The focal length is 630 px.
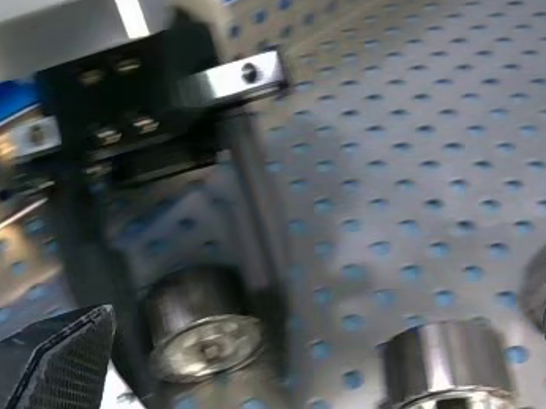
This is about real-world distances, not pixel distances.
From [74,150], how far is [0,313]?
0.321ft

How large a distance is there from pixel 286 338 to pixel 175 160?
0.065m

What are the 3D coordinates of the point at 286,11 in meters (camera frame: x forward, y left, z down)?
(0.300, -0.006, -0.090)

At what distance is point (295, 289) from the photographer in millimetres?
220

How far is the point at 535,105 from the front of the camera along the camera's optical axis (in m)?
0.272

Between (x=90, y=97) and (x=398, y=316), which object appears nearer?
(x=90, y=97)

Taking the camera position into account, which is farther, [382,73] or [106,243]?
[382,73]

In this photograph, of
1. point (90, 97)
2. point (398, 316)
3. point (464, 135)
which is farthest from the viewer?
point (464, 135)

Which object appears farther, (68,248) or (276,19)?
(276,19)

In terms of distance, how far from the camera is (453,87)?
283 millimetres

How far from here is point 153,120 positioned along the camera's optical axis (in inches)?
6.47

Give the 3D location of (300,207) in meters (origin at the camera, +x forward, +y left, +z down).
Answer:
(0.244, -0.010, 0.002)

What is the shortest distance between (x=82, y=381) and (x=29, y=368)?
0.045 feet

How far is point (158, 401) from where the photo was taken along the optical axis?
0.630 ft

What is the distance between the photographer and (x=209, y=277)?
190 mm

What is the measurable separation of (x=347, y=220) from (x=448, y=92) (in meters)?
0.085

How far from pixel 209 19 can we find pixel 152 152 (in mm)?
43

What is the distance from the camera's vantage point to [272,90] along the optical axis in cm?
17.2

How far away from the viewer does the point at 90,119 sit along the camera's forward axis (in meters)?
0.161

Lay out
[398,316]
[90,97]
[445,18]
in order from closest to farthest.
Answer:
[90,97] < [398,316] < [445,18]

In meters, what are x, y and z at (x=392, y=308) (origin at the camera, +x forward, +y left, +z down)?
(0.212, -0.040, 0.036)

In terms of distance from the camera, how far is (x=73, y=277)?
0.576 ft

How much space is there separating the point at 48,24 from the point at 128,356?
10.2 cm
